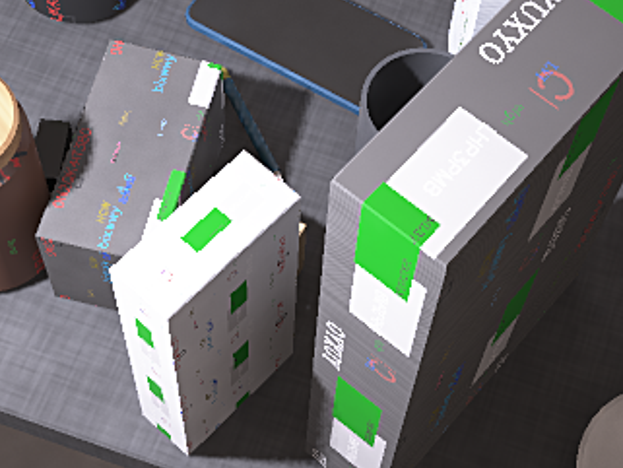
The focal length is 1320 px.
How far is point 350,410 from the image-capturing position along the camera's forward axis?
2.070 feet

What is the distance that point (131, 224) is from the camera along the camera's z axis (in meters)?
0.711

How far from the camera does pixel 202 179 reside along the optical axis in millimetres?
782

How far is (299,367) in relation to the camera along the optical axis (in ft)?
2.482

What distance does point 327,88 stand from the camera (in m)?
0.837
